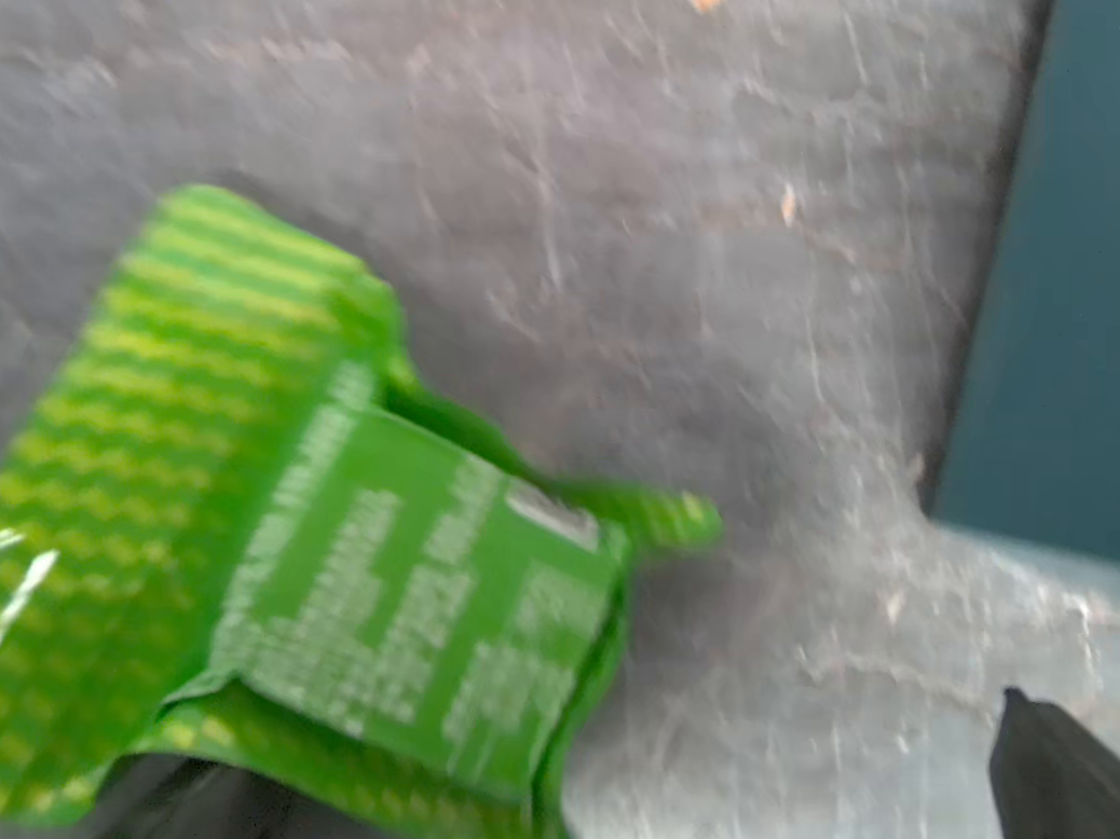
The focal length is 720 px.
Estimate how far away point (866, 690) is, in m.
0.13
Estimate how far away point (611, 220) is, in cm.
12.2
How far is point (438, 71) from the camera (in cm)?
11.3
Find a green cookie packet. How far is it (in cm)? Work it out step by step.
Position in the image: (267, 569)
Endpoints: (1, 466), (565, 757)
Size in pixels = √((565 − 1)² + (757 − 466)²) = 635 px
Actual size ≈ 7.3 cm
Distance from the camera = focal length × actual size / size in pixels = 720 × 7.3 / 635 = 8.3 cm
